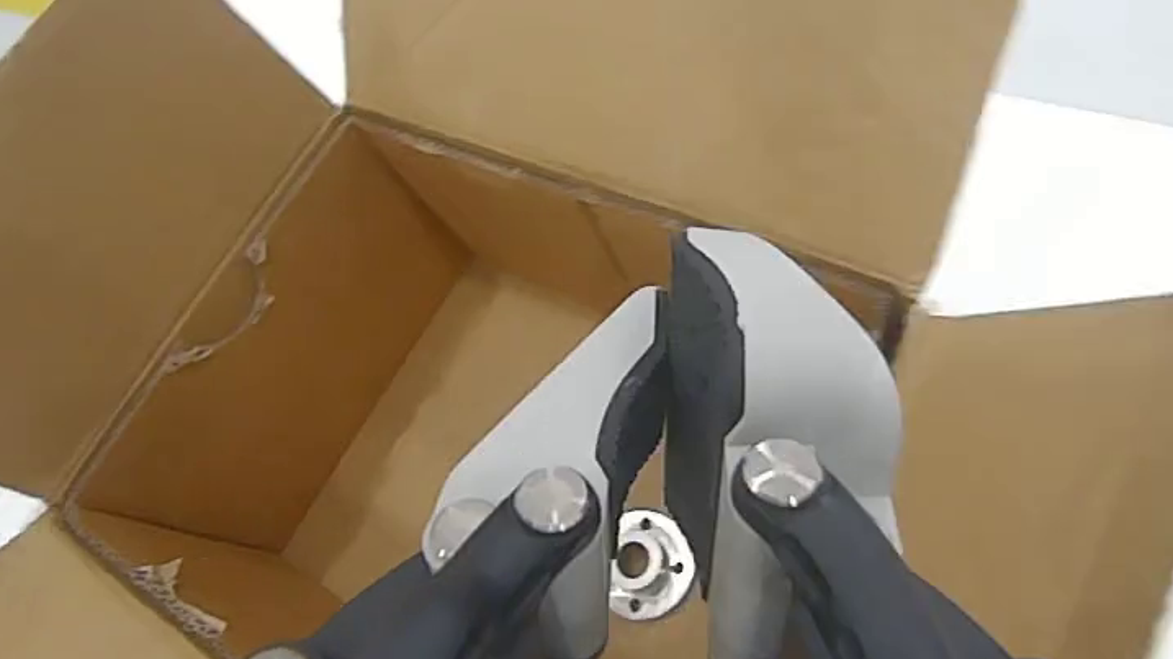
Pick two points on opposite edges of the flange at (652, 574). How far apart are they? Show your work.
Actual size ≈ 5.7 cm
Edge pixels: (652, 511), (652, 620)
Size in pixels = 620 - 511 = 109 px
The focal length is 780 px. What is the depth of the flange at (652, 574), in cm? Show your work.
Depth = focal length · actual size / size in pixels = 780 · 5.7 / 109 = 40.8 cm
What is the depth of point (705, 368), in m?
0.11
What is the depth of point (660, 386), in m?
0.12
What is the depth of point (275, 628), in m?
0.34
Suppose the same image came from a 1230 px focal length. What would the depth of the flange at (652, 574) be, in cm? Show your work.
Depth = focal length · actual size / size in pixels = 1230 · 5.7 / 109 = 64.3 cm
